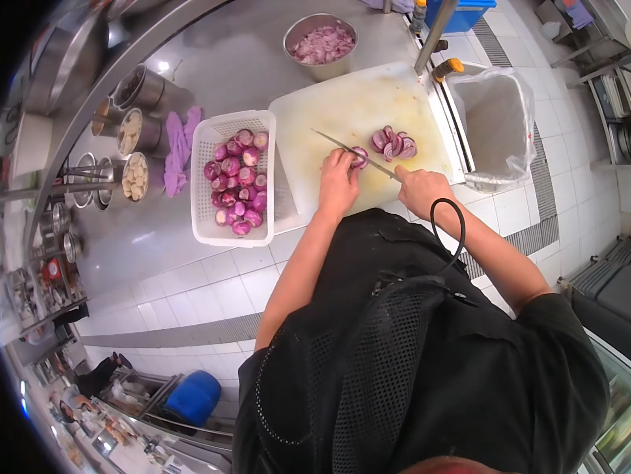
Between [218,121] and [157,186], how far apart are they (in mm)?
338

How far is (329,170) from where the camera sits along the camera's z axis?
1.563 feet

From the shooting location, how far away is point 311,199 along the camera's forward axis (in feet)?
1.88

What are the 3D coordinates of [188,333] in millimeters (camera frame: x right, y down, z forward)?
(-1141, 834, 1804)

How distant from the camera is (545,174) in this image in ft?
3.49

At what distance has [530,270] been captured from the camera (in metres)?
0.27

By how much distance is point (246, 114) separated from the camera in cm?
49.9

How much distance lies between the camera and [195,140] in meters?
0.53

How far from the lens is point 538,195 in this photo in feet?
3.60

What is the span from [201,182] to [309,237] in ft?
1.14

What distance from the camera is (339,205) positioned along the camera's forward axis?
0.47 metres

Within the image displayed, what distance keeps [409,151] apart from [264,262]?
1.22 metres

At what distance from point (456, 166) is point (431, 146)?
92mm

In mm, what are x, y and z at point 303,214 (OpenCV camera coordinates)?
(-29, -55, 587)

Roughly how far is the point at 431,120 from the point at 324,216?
0.35m

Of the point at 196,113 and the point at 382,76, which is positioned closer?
the point at 382,76

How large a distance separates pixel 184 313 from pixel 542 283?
2.19m

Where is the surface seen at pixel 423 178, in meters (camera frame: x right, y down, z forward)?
(0.187, -0.104, 0.386)

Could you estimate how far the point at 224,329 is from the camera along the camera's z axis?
173.6 cm
